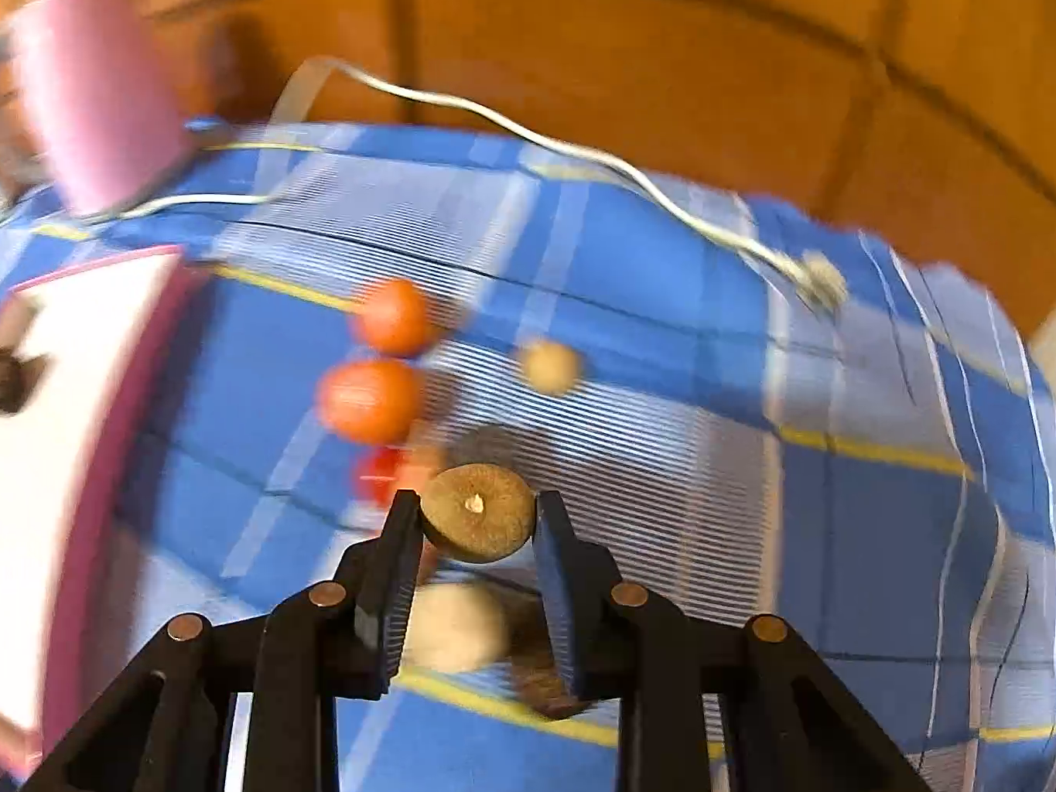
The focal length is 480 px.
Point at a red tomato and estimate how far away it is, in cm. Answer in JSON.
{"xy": [379, 476], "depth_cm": 17.3}
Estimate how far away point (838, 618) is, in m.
0.144
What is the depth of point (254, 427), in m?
0.204
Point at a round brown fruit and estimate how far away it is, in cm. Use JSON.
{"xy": [480, 512], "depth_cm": 12.1}
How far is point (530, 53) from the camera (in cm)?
31.5
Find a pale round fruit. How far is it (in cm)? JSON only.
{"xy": [456, 626], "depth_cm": 13.5}
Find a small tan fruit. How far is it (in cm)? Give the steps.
Pixel: (551, 365)
Edge pixels: (516, 358), (582, 378)
Span in pixels = sqrt((582 - 516)**2 + (378 - 358)**2) = 69 px
True span ~ 3.1 cm
Distance = focal length * true span / span in pixels = 480 * 3.1 / 69 = 21.6 cm
